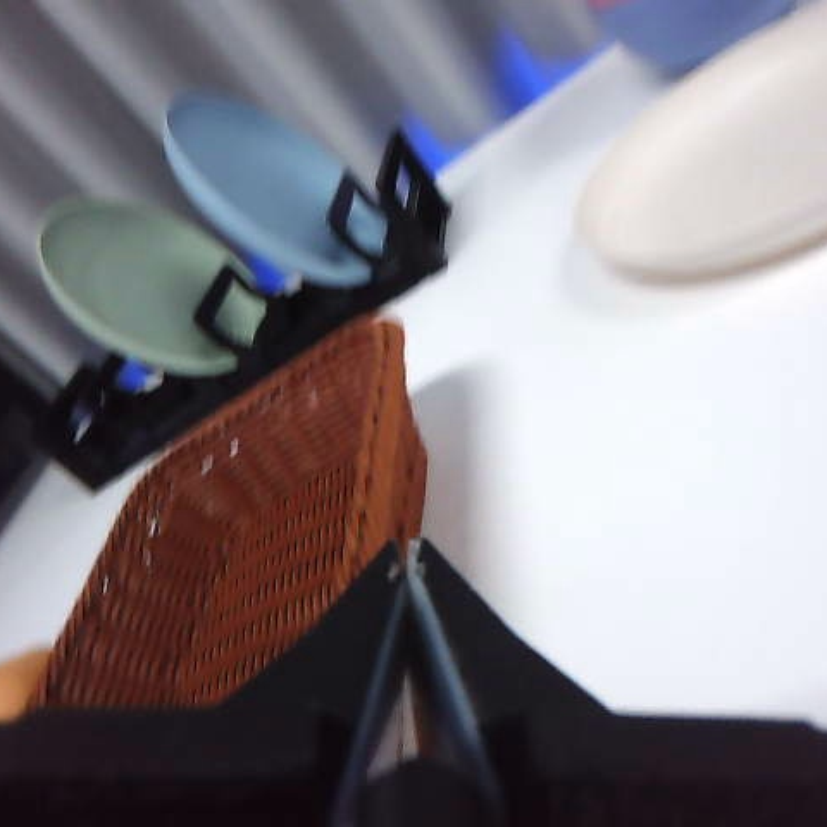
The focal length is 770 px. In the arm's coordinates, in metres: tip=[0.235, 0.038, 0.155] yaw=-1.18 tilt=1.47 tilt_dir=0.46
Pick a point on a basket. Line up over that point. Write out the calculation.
Basket: pixel (248, 536)
Where the gripper would land: below the image
Gap right in the image ≈ -0.185 m
Gap up in the image ≈ 0.267 m
Image right, in the arm's axes = (cos(yaw), sin(yaw)) = (cos(-1.18), sin(-1.18)) = (0.381, -0.925)
Image up, in the arm's axes = (-sin(yaw), cos(yaw)) = (0.925, 0.381)
Move = gap right * image right + gap up * image up = -0.185 * (0.381, -0.925) + 0.267 * (0.925, 0.381) = (0.176, 0.273) m
New position = tip + move = (0.235, 0.038) + (0.176, 0.273) = (0.411, 0.311) m
Length of the move = sqrt(0.176^2 + 0.273^2) = 0.325 m
Lined up before moving (within 0.02 m)? 0.325 >= 0.02, so no
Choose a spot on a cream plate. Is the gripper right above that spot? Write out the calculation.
Cream plate: pixel (774, 140)
Where the gripper would land: below the image
Gap right in the image ≈ 0.167 m
Gap up in the image ≈ 0.336 m
Image right, in the arm's axes = (cos(yaw), sin(yaw)) = (cos(-1.18), sin(-1.18)) = (0.381, -0.925)
Image up, in the arm's axes = (-sin(yaw), cos(yaw)) = (0.925, 0.381)
Move = gap right * image right + gap up * image up = 0.167 * (0.381, -0.925) + 0.336 * (0.925, 0.381) = (0.374, -0.026) m
New position = tip + move = (0.235, 0.038) + (0.374, -0.026) = (0.609, 0.012) m
Length of the move = sqrt(0.374^2 + (-0.026)^2) = 0.375 m
Lined up (within 0.02 m)? 0.375 >= 0.02, so no
